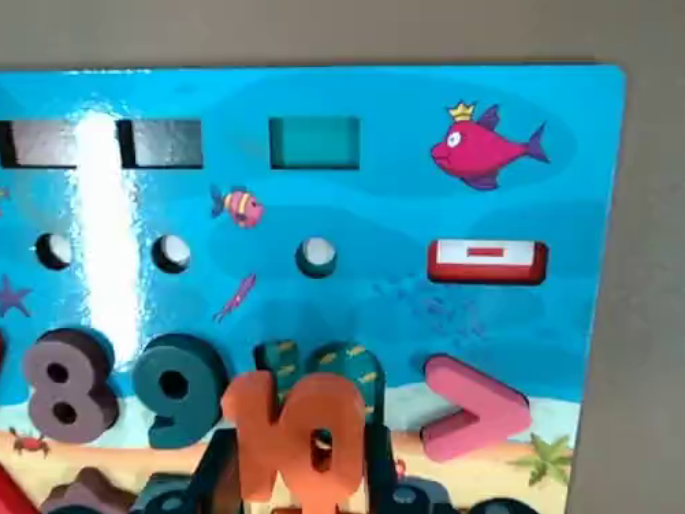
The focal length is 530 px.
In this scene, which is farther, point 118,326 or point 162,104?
point 118,326

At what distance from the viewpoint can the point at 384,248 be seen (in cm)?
15.2

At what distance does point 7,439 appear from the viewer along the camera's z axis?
18.7 cm

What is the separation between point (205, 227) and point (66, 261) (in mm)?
50

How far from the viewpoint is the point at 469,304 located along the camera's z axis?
0.154 meters

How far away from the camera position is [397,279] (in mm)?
154

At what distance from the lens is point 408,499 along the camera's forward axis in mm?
105

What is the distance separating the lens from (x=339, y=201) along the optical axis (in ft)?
0.489

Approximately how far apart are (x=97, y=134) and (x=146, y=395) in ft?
0.267

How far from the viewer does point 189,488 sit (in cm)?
11.3

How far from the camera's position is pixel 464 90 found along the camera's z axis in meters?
0.138

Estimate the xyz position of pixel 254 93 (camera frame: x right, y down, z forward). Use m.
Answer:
(-0.024, -0.044, 0.144)

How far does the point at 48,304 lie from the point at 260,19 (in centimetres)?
11.1

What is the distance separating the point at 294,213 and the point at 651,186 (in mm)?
98

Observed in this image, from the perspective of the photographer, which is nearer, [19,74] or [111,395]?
[19,74]

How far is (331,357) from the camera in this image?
0.158 m

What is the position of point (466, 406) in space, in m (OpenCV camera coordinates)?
(0.037, 0.044, 0.156)

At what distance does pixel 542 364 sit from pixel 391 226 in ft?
0.201

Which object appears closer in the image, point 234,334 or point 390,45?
point 390,45

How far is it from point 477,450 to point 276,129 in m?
0.117

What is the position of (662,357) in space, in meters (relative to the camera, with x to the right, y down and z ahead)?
(0.095, 0.030, 0.157)
